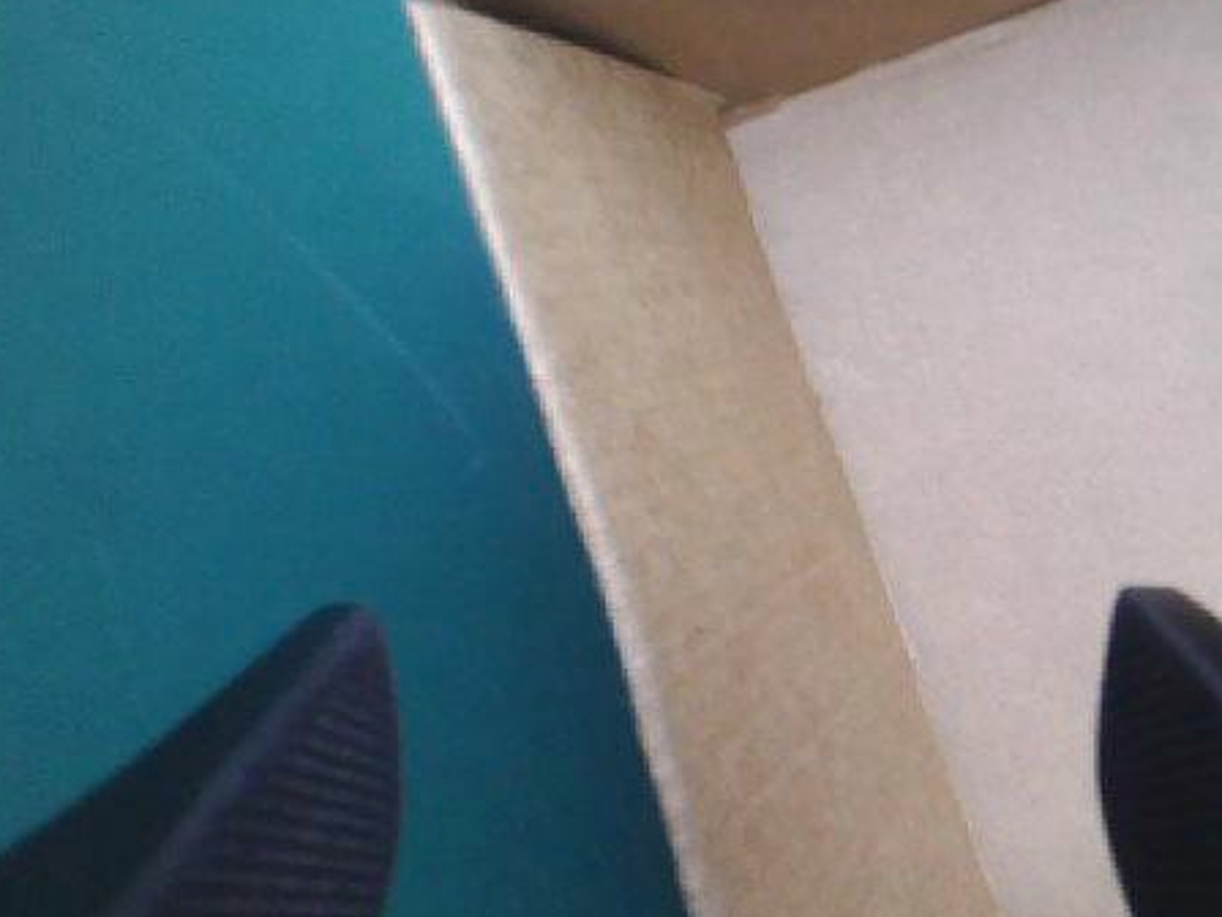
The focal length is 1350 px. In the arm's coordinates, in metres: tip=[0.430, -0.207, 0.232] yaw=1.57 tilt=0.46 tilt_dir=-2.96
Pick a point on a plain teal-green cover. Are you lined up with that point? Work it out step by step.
Plain teal-green cover: at (205, 394)
Where the gripper would land: (817, 563)
Error right in the picture ≈ -0.130 m
Error up in the picture ≈ 0.039 m
Picture right, in the arm's axes = (cos(yaw), sin(yaw)) = (cos(1.57), sin(1.57)) = (0.001, 1.000)
Picture up, in the arm's axes = (-sin(yaw), cos(yaw)) = (-1.000, 0.001)
Move = error right · picture right + error up · picture up = -0.130 · (0.001, 1.000) + 0.039 · (-1.000, 0.001) = (-0.039, -0.130) m
Goal = tip + move = (0.430, -0.207) + (-0.039, -0.130) = (0.391, -0.337) m
Length of the move = √((-0.039)² + (-0.130)²) = 0.136 m
Lined up (within 0.02 m)? 0.136 ≥ 0.02, so no
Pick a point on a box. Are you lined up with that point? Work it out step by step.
Box: at (1040, 181)
Where the gripper would land: (817, 563)
Error right in the picture ≈ 0.048 m
Error up in the picture ≈ 0.074 m
Picture right, in the arm's axes = (cos(yaw), sin(yaw)) = (cos(1.57), sin(1.57)) = (0.001, 1.000)
Picture up, in the arm's axes = (-sin(yaw), cos(yaw)) = (-1.000, 0.001)
Move = error right · picture right + error up · picture up = 0.048 · (0.001, 1.000) + 0.074 · (-1.000, 0.001) = (-0.074, 0.048) m
Goal = tip + move = (0.430, -0.207) + (-0.074, 0.048) = (0.356, -0.159) m
Length of the move = √((-0.074)² + 0.048²) = 0.088 m
Lined up (within 0.02 m)? 0.088 ≥ 0.02, so no
